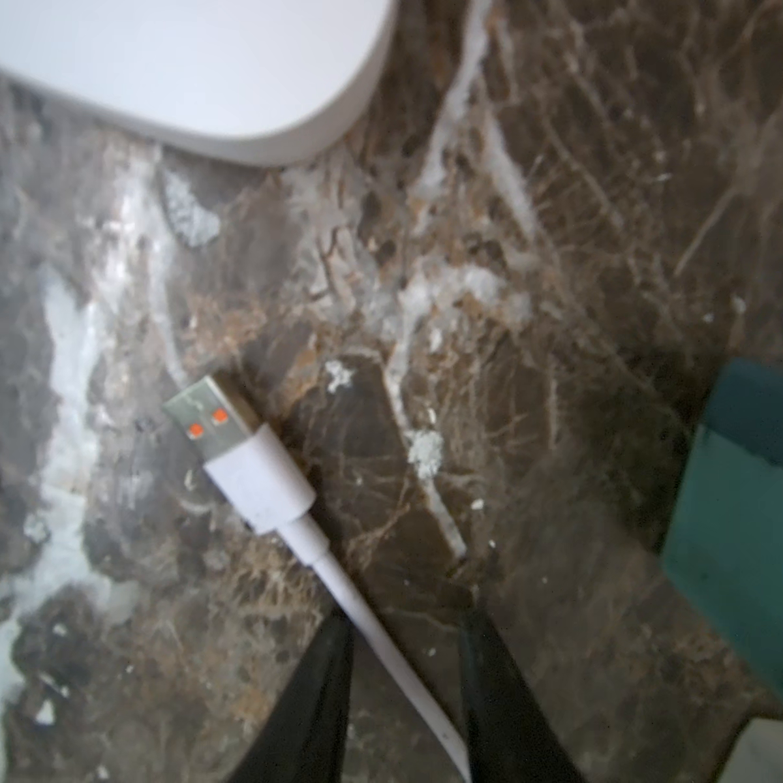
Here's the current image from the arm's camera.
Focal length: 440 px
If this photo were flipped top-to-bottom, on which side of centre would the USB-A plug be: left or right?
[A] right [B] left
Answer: [B]
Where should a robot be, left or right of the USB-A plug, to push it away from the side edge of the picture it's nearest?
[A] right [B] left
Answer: [B]
